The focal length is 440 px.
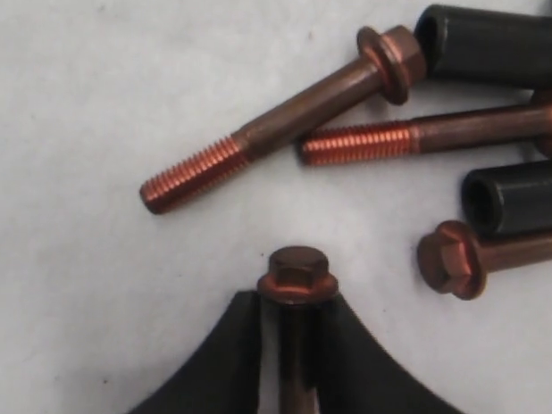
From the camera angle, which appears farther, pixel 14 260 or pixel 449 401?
pixel 449 401

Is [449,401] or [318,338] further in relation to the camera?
[449,401]

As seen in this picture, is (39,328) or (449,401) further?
(449,401)

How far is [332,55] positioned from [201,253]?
5.9 centimetres

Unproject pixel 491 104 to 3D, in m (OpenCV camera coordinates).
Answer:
(0.056, -0.027, 0.114)

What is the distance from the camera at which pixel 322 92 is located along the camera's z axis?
10.0cm

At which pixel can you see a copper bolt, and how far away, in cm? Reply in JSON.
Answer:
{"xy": [297, 272], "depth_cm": 10.2}

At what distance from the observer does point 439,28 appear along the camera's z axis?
0.321 ft

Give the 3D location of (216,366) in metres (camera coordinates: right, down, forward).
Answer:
(-0.011, 0.029, 0.082)

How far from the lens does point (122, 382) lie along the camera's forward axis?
4.52 inches

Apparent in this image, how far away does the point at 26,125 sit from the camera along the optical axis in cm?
10.0

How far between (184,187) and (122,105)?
0.079 ft

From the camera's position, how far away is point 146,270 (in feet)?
0.36

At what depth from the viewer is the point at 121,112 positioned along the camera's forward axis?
0.10m

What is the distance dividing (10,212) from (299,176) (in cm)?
6.8

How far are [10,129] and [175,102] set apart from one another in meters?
0.04

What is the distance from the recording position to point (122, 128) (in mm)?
103

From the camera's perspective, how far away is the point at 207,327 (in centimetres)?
11.5
